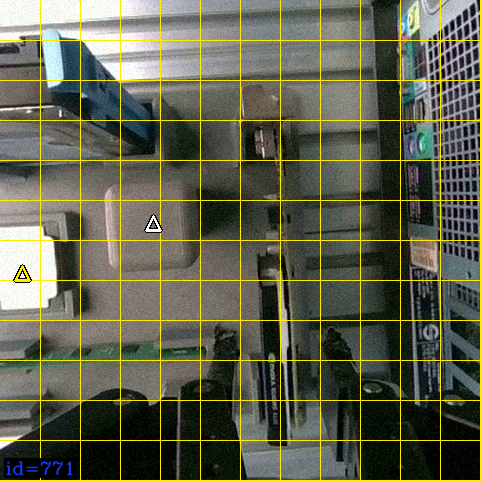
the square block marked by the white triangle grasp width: 3 cm
